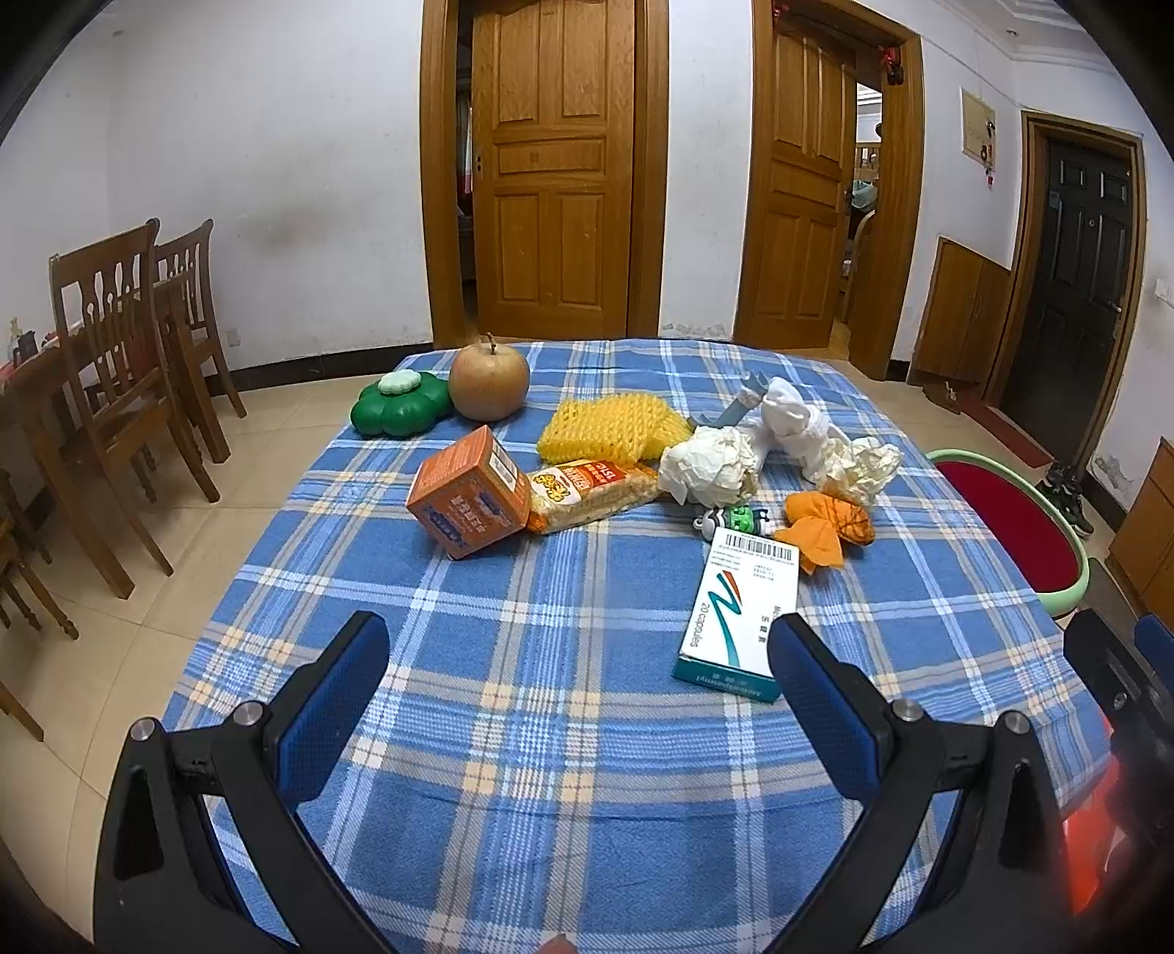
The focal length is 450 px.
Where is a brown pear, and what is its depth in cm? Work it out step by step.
Pixel: (489, 382)
Edge pixels: (453, 362), (525, 401)
Span in the image = √((525 - 453)² + (401 - 362)²) = 82 px
Real span ≈ 6.6 cm
Distance from the camera = focal length · real span / span in the image = 450 · 6.6 / 82 = 36.2 cm
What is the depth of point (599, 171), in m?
1.645
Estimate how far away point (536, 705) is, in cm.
17.1
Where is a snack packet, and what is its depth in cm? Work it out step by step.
Pixel: (591, 494)
Edge pixels: (583, 460), (596, 520)
Span in the image = √((596 - 583)² + (520 - 460)²) = 61 px
Real span ≈ 3.9 cm
Distance from the camera = focal length · real span / span in the image = 450 · 3.9 / 61 = 28.8 cm
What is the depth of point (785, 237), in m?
1.868
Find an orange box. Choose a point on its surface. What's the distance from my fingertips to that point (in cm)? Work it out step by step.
Where the fingertips would meet: at (580, 603), depth ≈ 13.1 cm
Orange box: at (470, 501), depth ≈ 21.8 cm
Forward = object depth - fingertip depth = 21.8 - 13.1 = 8.7 cm
Right of the fingertips ≈ -5.4 cm
Down from the fingertips ≈ -2.7 cm
Straight-line distance = √(forward² + right² + down²) = √(8.7² + (-5.4)² + (-2.7)²) = 10.6 cm
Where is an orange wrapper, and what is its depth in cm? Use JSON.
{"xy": [826, 525], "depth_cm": 23.4}
